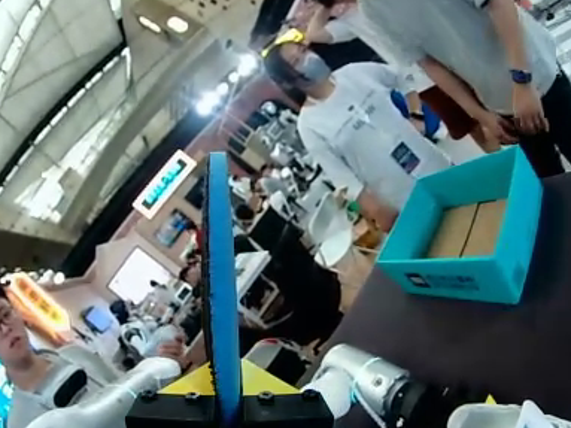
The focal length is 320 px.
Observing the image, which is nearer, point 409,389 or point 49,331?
point 409,389

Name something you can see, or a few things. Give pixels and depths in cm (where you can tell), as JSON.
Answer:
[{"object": "box", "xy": [464, 245], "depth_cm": 71.4}, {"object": "insole", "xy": [221, 284]}]

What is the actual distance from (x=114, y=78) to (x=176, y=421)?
748.6 centimetres

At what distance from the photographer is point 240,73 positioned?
6876 millimetres

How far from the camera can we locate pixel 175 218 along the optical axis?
276.37 inches

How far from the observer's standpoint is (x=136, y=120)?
626.5 cm

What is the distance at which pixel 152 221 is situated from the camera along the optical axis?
6.907 metres

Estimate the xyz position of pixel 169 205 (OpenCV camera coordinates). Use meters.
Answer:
(-2.723, -0.242, 7.053)

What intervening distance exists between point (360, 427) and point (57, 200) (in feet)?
24.462

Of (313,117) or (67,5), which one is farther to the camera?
(67,5)

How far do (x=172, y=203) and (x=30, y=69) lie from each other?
4.460 m

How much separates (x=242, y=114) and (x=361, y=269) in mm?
5636

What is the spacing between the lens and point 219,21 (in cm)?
610.0

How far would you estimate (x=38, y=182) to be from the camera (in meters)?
5.079

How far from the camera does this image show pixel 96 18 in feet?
13.989

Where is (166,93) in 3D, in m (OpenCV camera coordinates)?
(-2.577, -2.806, 6.384)

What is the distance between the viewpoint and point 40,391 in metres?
0.533

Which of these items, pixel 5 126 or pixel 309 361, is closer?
pixel 309 361
